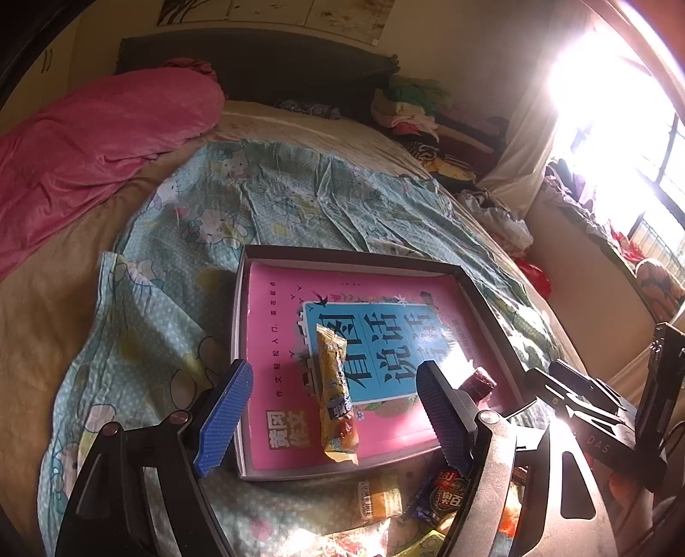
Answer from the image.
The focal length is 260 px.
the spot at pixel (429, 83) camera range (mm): 1275
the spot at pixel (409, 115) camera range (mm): 1346
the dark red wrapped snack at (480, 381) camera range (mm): 231
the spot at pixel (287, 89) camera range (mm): 1394
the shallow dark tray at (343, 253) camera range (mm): 313
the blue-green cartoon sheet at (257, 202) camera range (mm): 391
